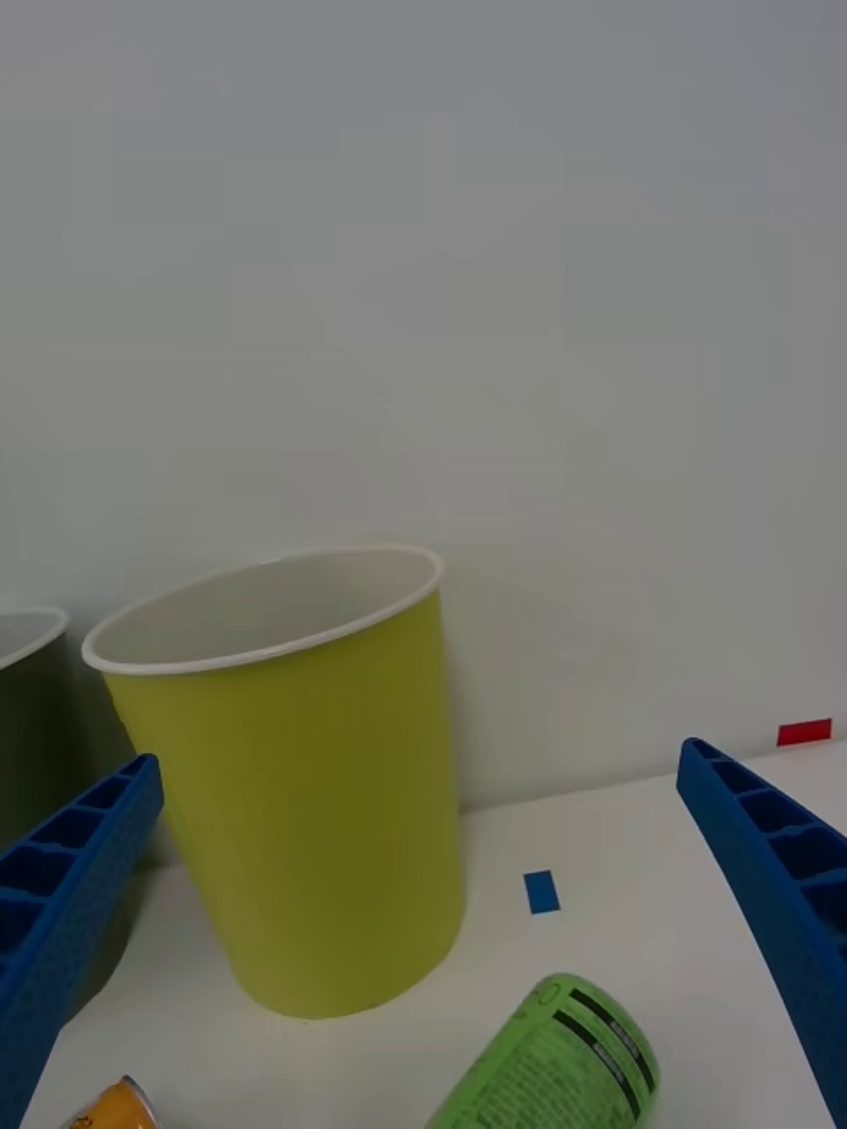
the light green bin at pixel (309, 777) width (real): 16.5 centimetres.
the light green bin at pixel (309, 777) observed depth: 33.8 centimetres.
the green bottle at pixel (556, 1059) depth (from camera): 27.4 centimetres.
